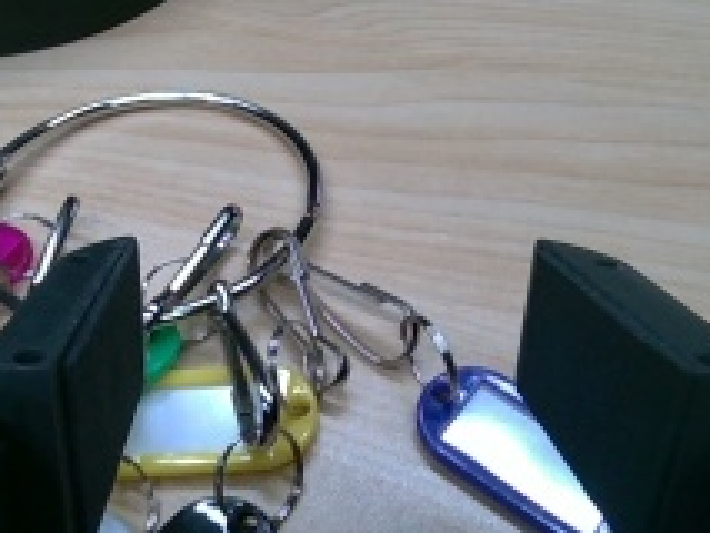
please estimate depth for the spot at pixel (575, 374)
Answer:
9.2cm.
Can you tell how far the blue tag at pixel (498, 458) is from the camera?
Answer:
12.9cm.
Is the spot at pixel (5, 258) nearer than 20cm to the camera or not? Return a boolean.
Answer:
True
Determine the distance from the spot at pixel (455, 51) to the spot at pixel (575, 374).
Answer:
14.8cm.
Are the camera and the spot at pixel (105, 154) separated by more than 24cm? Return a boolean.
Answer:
False
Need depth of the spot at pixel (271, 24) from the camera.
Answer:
22.9cm.
